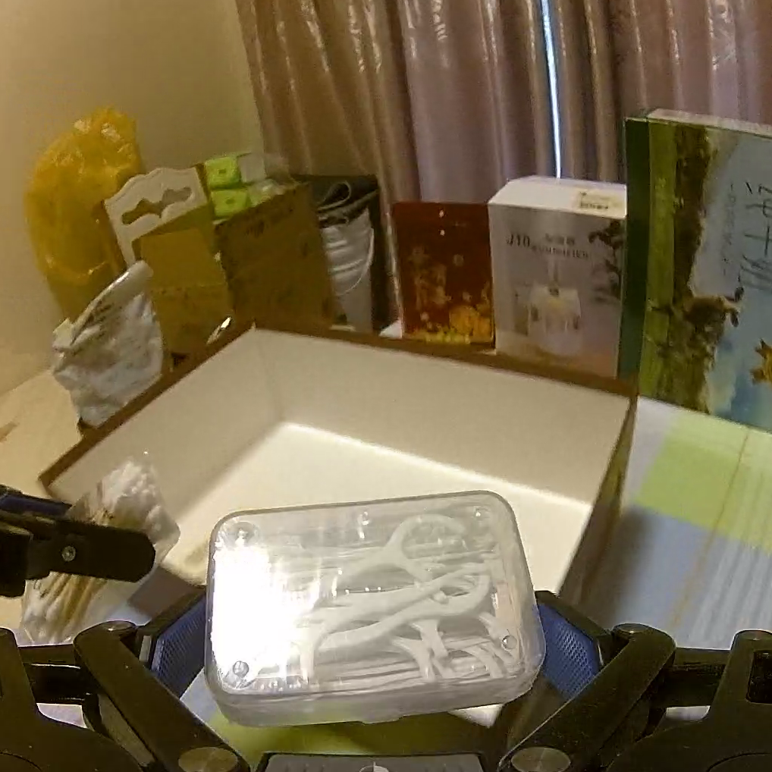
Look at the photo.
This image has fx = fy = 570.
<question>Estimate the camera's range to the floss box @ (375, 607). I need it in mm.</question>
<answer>Looks like 119 millimetres.</answer>
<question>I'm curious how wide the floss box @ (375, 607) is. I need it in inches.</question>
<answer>2.9 inches wide.</answer>
